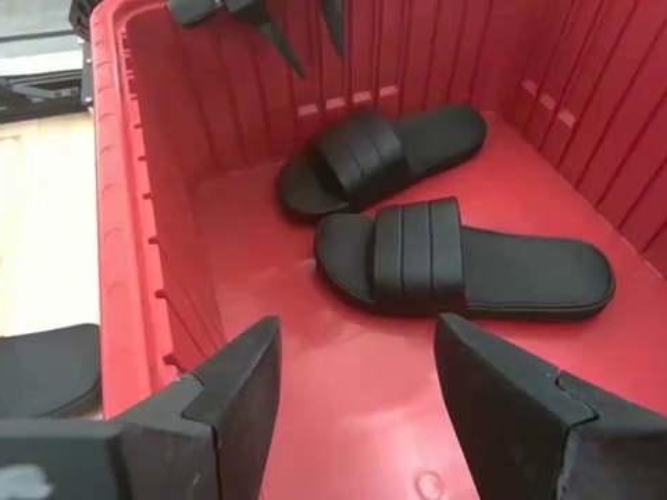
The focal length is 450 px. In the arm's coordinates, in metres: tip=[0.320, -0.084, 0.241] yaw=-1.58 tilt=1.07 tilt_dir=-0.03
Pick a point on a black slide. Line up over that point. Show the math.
Black slide: at (413, 264)
Going straight down, the gripper lands: below the picture
Error right in the picture ≈ 0.074 m
Error up in the picture ≈ 0.178 m
Picture right, in the arm's axes = (cos(yaw), sin(yaw)) = (cos(-1.58), sin(-1.58)) = (-0.009, -1.000)
Picture up, in the arm's axes = (-sin(yaw), cos(yaw)) = (1.000, -0.009)
Move = error right * picture right + error up * picture up = 0.074 * (-0.009, -1.000) + 0.178 * (1.000, -0.009) = (0.177, -0.076) m
Target = tip + move = (0.320, -0.084) + (0.177, -0.076) = (0.497, -0.160) m
Length of the move = sqrt(0.177^2 + (-0.076)^2) = 0.193 m
Already lined up (within 0.02 m)? 0.193 >= 0.02, so no
